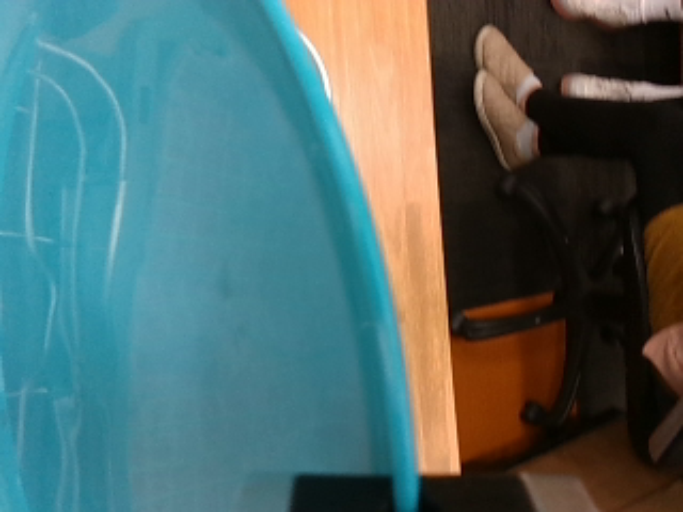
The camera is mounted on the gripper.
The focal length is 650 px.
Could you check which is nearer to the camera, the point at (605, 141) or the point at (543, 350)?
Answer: the point at (605, 141)
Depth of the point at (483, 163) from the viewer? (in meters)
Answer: 1.55 metres
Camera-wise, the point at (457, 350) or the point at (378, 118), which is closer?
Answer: the point at (378, 118)
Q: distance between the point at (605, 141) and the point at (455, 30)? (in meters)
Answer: 0.45 metres
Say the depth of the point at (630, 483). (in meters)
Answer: 1.31 metres
